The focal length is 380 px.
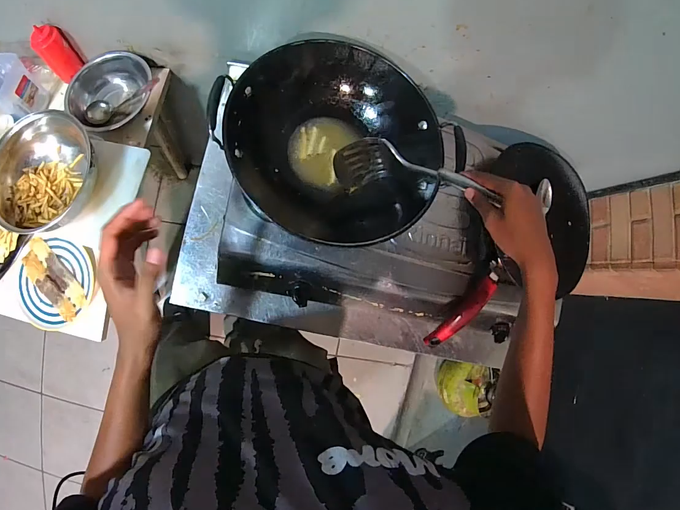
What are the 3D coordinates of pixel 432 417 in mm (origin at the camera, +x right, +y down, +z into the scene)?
(414, 664, 1462)

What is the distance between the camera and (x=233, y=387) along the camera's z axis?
0.37 metres

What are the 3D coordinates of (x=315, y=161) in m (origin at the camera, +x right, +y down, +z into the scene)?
(-0.034, -0.143, 0.568)

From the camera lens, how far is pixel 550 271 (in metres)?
0.39

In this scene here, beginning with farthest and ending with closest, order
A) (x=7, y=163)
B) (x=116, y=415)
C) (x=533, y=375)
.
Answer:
(x=7, y=163) → (x=533, y=375) → (x=116, y=415)

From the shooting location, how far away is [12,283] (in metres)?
0.56

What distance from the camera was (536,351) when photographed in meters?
0.38

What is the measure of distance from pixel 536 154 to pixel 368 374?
1.12 m

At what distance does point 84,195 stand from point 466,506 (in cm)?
63.1

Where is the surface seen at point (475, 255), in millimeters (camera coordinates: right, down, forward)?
(246, -4, 653)

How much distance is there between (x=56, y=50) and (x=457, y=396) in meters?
1.58

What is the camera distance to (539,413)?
0.38m

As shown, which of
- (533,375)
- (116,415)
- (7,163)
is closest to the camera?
(116,415)

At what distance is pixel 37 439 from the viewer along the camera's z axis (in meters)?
1.12

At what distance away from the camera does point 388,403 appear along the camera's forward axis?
1516mm

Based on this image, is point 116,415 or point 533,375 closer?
point 116,415

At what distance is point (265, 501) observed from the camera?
0.21m

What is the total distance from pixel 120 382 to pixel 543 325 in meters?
0.46

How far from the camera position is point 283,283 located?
0.61m

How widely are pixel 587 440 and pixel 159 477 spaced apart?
157.3 centimetres

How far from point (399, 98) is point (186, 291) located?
1.641 feet
